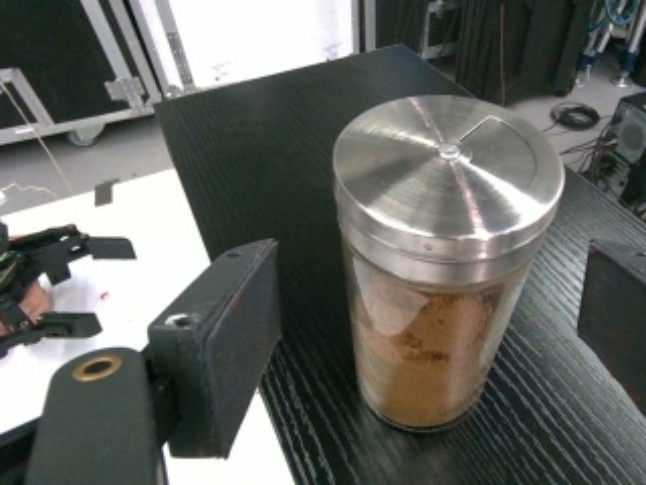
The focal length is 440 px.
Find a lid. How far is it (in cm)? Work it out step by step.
Location: (451, 176)
Opposite edges: (336, 189), (560, 189)
Apparent size = 560 − 336 = 224 px
Physical size ≈ 4.5 cm
Depth = focal length × physical size ÷ apparent size = 440 × 4.5 ÷ 224 = 8.8 cm
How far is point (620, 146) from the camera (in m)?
1.447
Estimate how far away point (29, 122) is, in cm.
154.4
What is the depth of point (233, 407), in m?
0.074
